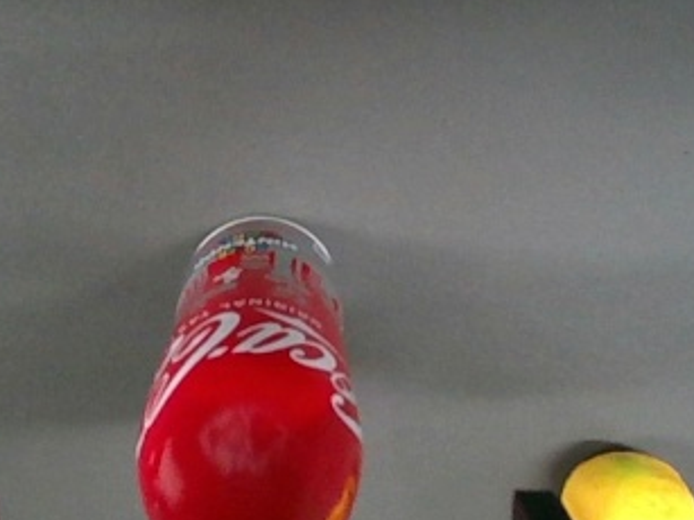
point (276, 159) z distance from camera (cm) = 28.6
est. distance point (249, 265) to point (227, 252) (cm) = 1.7
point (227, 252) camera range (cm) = 25.9
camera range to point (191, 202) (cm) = 28.8
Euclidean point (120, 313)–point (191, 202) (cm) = 4.7
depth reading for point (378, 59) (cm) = 27.7
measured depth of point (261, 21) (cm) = 27.1
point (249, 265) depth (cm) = 24.5
